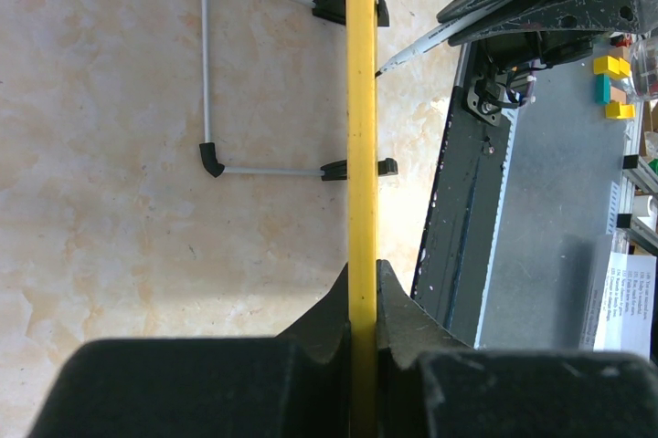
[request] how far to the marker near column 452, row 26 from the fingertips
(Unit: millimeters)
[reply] 179
